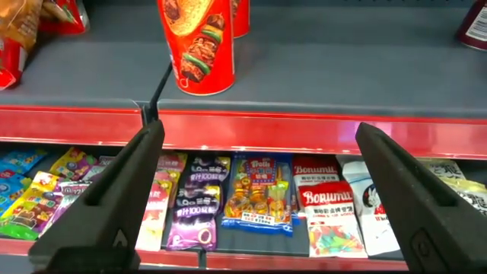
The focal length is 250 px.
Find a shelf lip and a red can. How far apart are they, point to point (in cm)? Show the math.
Shelf lip: at (229, 130), depth ≈ 24.7 cm
Red can: at (239, 15), depth ≈ 33.1 cm
Offset in the image plane ≈ 15.7 cm
Depth offset = 33.1 - 24.7 = 8.4 cm
Distance = sqrt(offset in the image plane^2 + depth offset^2) = sqrt(15.7^2 + 8.4^2) = 17.8 cm
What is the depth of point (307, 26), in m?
0.38
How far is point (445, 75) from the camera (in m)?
0.28
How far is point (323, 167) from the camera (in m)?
0.67
